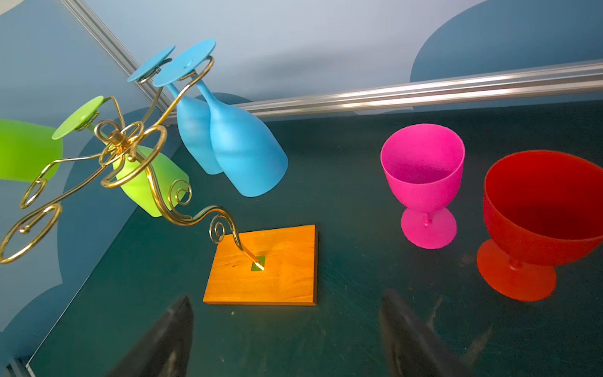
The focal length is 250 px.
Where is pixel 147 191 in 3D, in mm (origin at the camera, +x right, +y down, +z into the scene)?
(-223, 3, 347)

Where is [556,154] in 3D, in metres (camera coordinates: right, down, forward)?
(0.230, -0.030, 0.248)

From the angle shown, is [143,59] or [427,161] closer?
[427,161]

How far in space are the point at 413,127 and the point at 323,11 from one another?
0.916ft

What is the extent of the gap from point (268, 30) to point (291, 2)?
7.8 centimetres

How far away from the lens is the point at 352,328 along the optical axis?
38.1cm

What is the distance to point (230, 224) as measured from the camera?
15.86 inches

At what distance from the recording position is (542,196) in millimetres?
279

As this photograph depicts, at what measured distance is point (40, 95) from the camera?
57.4 cm

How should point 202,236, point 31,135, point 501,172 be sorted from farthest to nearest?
point 202,236, point 31,135, point 501,172

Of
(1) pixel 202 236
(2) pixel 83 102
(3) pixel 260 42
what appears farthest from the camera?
(2) pixel 83 102

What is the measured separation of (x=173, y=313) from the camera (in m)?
0.083

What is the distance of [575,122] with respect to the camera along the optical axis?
41.6 cm

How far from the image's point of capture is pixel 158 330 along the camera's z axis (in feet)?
0.245

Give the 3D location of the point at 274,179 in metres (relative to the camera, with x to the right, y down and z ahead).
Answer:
(-0.036, -0.012, 0.323)

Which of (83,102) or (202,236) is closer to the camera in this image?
(202,236)

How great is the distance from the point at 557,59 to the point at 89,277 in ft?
3.562

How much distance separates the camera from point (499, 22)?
38.7 centimetres

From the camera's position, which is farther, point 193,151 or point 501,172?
point 193,151

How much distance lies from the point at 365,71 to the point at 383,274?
36.5cm

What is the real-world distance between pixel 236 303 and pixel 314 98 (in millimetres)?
435

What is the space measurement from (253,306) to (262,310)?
0.062 feet

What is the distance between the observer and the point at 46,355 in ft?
1.870
